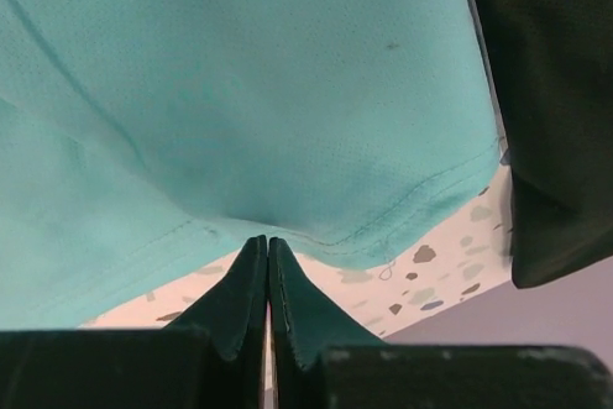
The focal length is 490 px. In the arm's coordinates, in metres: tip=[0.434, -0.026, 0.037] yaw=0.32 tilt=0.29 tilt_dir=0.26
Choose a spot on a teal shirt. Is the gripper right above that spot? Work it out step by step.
Teal shirt: at (177, 43)
Where the gripper would land: (255, 210)
Gap right in the image ≈ -0.015 m
Gap up in the image ≈ 0.061 m
Image right, in the arm's axes = (cos(yaw), sin(yaw)) = (cos(0.32), sin(0.32)) = (0.949, 0.315)
Image up, in the arm's axes = (-sin(yaw), cos(yaw)) = (-0.315, 0.949)
Move = gap right · image right + gap up · image up = -0.015 · (0.949, 0.315) + 0.061 · (-0.315, 0.949) = (-0.033, 0.053) m
New position = tip + move = (0.434, -0.026) + (-0.033, 0.053) = (0.401, 0.027) m
Distance to move = √((-0.033)² + 0.053²) = 0.062 m
Lined up (within 0.02 m)? 0.062 ≥ 0.02, so no
